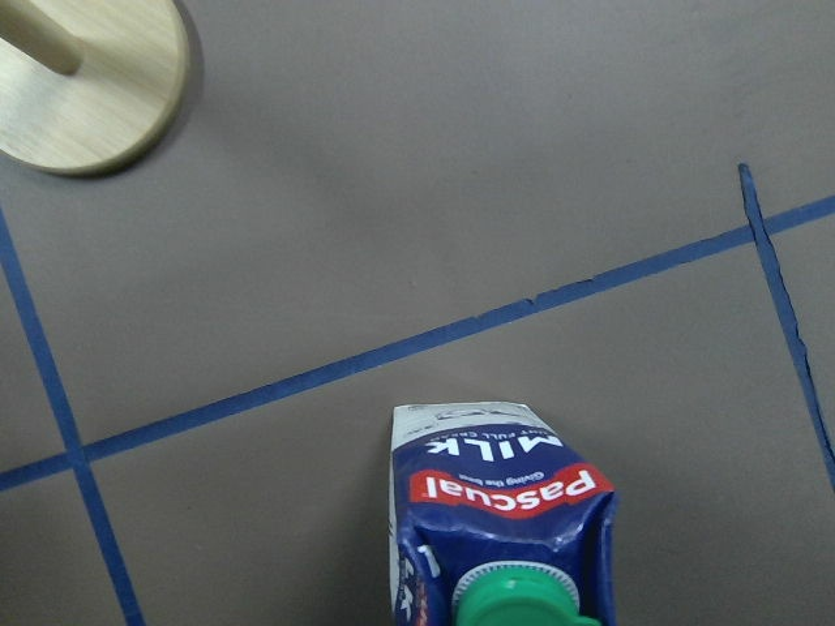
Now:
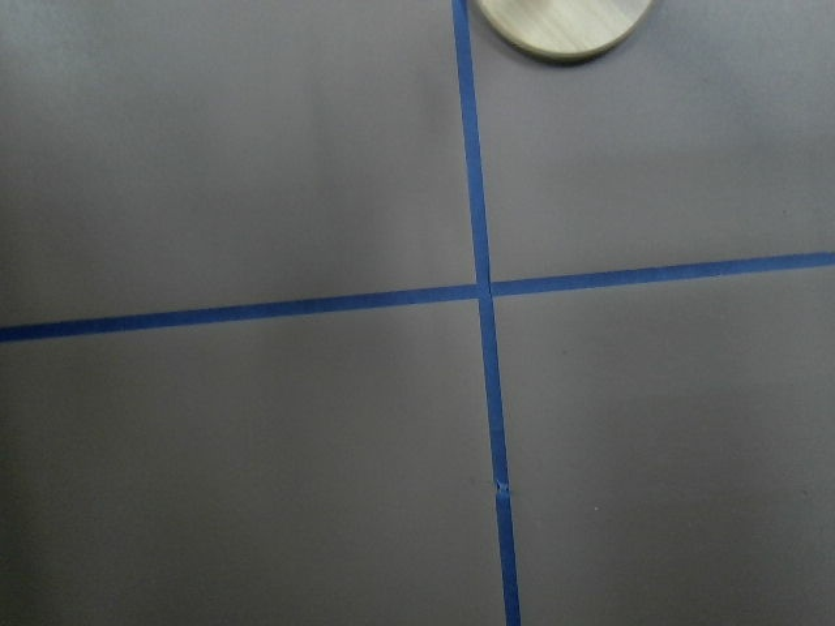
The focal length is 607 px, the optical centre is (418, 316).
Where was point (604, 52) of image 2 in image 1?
[144, 153]
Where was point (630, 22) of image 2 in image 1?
[157, 113]
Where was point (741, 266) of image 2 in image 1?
[373, 358]
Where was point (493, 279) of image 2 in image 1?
[85, 442]
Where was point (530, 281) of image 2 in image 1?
[128, 433]
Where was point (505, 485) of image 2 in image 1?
out of view
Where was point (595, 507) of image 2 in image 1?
out of view
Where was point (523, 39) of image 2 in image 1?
[42, 162]
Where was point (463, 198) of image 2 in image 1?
[27, 357]
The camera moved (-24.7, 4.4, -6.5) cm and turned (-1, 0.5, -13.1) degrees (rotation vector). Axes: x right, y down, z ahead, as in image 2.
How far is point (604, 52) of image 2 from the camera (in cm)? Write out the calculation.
Match in image 1: (144, 153)
Lens distortion: small
Corrected for the turn = (144, 153) rotated by (1, -0.5, 13.1) degrees = (182, 82)
Shift in x = 182 - 604 = -422 px
Pixels from centre = 182 - 418 = -236 px
Depth = (focal length · move right - pixels from centre · move ahead) / shift = (607 · (-24.7) - (-236) · (-6.5)) / (-422) = (-14992.9 - 1534) / (-422) = -16526.9 / (-422) = 39.2 cm
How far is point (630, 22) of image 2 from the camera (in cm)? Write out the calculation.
Match in image 1: (157, 113)
Lens distortion: small
Corrected for the turn = (157, 113) rotated by (1, -0.5, 13.1) degrees = (204, 45)
Shift in x = 204 - 630 = -426 px
Pixels from centre = 204 - 418 = -214 px
Depth = (focal length · move right - pixels from centre · move ahead) / shift = (607 · (-24.7) - (-214) · (-6.5)) / (-426) = (-14992.9 - 1391) / (-426) = -16383.9 / (-426) = 38.5 cm
